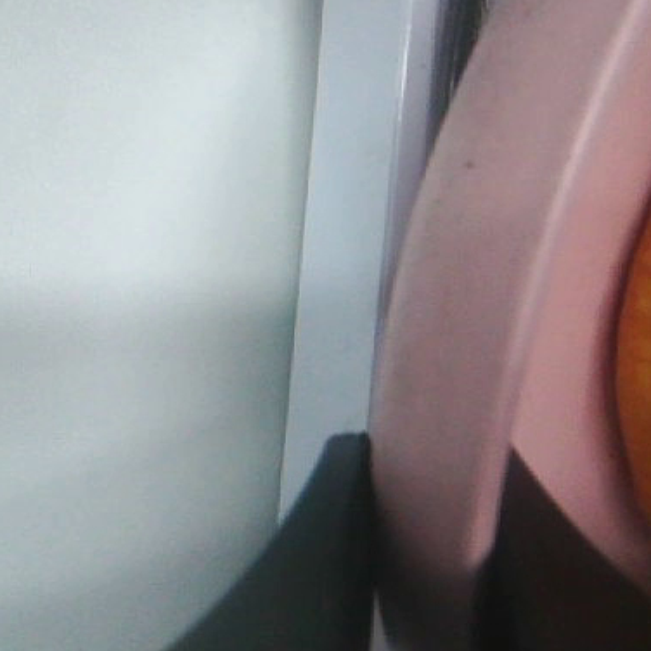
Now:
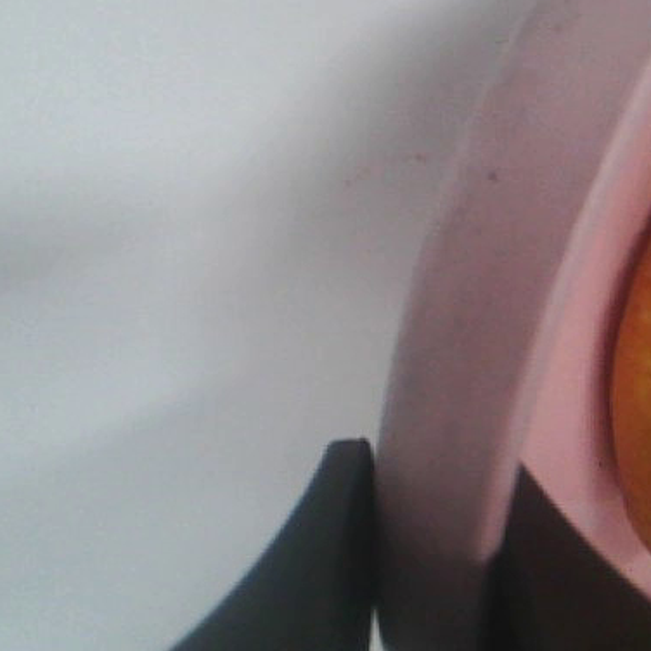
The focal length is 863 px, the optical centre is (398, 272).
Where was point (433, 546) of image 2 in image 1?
moved
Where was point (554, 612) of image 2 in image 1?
on the gripper
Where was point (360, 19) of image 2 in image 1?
out of view
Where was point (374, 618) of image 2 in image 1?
on the gripper
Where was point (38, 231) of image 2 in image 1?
out of view
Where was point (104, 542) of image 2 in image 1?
out of view
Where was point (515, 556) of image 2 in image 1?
on the gripper
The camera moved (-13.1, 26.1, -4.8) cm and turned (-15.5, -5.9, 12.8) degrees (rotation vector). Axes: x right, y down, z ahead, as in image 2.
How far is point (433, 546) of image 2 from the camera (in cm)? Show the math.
In image 1: it moved, so can't triangulate
Depth ≈ 8.7 cm
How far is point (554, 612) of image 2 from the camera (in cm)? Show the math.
In image 1: it moves with the camera, so can't triangulate
Depth ≈ 7.6 cm
